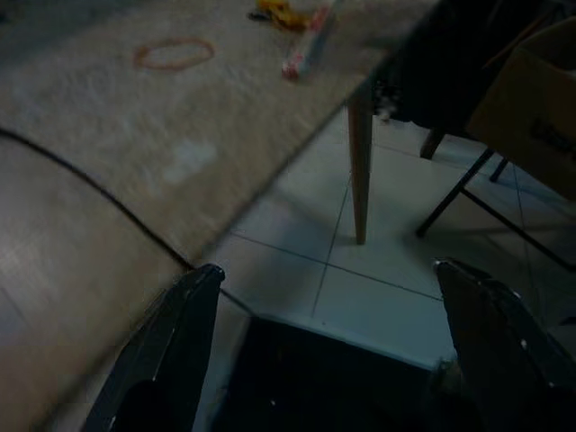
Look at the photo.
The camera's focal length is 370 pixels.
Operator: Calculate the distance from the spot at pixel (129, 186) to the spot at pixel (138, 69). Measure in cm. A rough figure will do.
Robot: 10 centimetres.
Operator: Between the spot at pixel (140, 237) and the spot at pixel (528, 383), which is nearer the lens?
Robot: The spot at pixel (528, 383).
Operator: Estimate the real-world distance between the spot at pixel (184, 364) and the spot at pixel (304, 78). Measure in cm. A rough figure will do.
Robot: 20 centimetres.
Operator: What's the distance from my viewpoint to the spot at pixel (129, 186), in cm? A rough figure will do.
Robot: 15 centimetres.
